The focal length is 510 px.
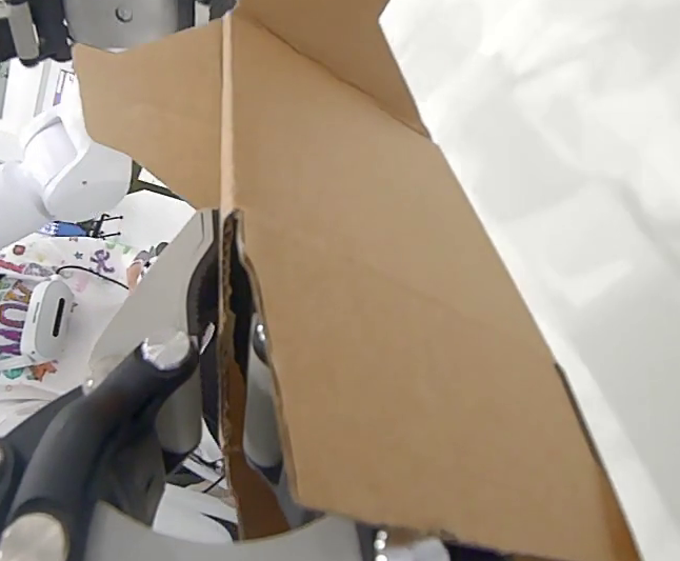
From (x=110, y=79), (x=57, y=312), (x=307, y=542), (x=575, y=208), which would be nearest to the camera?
(x=307, y=542)

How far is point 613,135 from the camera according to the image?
0.954 ft

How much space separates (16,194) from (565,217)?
507mm

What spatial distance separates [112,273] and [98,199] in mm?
557

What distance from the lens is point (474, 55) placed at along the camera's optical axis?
394 mm

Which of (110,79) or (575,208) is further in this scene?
(575,208)

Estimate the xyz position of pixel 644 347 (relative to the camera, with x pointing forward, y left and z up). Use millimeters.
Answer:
(265, -143, -31)

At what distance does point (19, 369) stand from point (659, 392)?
0.95 metres

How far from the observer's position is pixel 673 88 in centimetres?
26.4

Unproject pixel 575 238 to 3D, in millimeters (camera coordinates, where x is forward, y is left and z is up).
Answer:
(305, -131, 25)

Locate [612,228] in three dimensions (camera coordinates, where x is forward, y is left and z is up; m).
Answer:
(0.286, -0.142, 0.028)

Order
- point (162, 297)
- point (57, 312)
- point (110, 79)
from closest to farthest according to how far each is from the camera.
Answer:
1. point (162, 297)
2. point (110, 79)
3. point (57, 312)

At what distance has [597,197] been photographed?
11.64 inches

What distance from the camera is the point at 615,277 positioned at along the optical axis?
0.926 ft

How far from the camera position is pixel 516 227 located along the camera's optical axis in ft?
1.12

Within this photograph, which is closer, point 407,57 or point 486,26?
point 486,26

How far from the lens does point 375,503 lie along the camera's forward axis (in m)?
0.07

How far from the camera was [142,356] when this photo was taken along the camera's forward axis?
8.0 centimetres

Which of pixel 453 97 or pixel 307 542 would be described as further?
pixel 453 97

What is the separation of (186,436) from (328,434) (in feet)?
0.10

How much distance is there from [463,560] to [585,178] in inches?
10.96

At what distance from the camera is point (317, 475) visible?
67 millimetres

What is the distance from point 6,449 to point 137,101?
0.11m
